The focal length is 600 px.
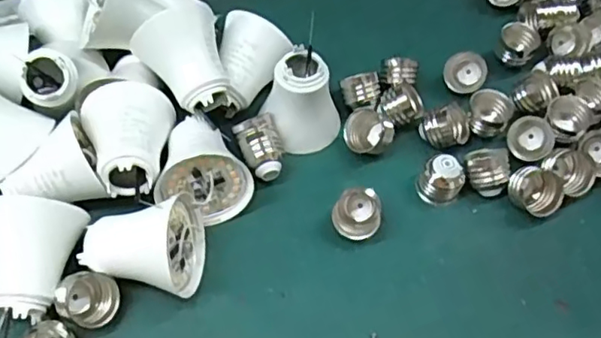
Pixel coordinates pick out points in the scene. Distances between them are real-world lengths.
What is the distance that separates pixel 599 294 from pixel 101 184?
28.0 centimetres

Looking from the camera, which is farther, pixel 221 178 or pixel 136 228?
pixel 221 178

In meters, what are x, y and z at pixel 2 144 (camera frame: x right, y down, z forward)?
(-0.161, -0.013, 0.324)

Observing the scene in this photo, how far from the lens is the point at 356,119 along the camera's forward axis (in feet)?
1.22

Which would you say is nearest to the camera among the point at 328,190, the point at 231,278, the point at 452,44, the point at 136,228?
the point at 136,228

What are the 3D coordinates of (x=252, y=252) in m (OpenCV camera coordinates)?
(-0.027, 0.047, 0.339)

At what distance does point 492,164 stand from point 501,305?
0.08m

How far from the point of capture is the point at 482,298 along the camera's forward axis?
0.33m

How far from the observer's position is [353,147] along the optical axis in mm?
373

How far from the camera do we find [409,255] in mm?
341

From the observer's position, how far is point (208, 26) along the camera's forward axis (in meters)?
0.36

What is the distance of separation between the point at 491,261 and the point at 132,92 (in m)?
0.22

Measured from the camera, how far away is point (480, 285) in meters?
0.33

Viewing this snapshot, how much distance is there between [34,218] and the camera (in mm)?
287

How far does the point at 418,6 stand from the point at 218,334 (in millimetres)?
293

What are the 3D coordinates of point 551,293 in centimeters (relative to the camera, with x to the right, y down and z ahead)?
(13.9, 6.9, 33.3)

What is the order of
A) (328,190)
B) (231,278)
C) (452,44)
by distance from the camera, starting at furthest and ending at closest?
(452,44)
(328,190)
(231,278)

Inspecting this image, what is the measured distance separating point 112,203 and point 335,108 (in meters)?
0.15

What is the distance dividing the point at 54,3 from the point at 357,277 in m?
0.26

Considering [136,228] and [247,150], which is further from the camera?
[247,150]

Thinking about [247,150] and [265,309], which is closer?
[265,309]

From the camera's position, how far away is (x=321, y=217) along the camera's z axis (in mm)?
352

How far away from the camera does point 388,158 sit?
0.38 metres
